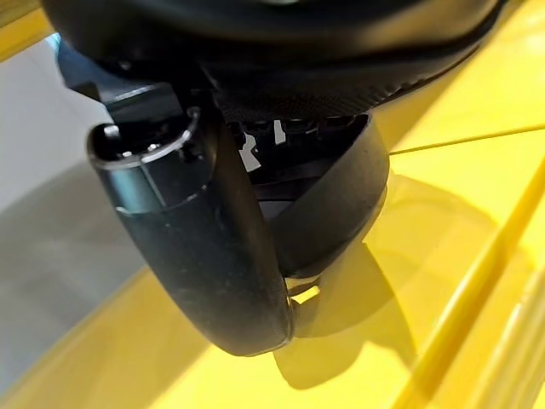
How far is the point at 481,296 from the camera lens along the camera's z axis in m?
0.098

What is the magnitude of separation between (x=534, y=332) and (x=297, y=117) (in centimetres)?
11.2

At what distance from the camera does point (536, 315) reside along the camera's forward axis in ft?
0.296

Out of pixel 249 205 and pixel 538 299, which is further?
pixel 538 299

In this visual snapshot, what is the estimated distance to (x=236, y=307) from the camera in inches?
2.80

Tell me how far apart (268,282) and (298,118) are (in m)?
0.047

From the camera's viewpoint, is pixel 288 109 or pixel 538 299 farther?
pixel 538 299

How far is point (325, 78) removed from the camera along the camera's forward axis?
0.185 ft

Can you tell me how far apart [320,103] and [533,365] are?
116 mm

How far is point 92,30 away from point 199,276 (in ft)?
0.174

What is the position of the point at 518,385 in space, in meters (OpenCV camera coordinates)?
(0.083, 0.058, 0.083)

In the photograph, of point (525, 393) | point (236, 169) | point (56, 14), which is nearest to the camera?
point (56, 14)

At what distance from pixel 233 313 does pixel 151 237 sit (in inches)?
1.24

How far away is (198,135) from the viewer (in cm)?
5.3

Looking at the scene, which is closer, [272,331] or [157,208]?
[157,208]

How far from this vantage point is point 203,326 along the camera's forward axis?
2.97 inches

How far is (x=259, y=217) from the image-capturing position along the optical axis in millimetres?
70

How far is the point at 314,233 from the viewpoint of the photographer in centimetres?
10.3

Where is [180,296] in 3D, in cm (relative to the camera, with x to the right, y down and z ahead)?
(-2.5, 2.3, 7.0)

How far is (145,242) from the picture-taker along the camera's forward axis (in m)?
0.060

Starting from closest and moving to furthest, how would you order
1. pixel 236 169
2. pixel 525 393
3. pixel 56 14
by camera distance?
pixel 56 14 < pixel 236 169 < pixel 525 393

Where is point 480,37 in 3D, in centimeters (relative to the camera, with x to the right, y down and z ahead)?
(4.6, -3.8, 5.5)

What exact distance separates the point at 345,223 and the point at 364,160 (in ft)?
0.093
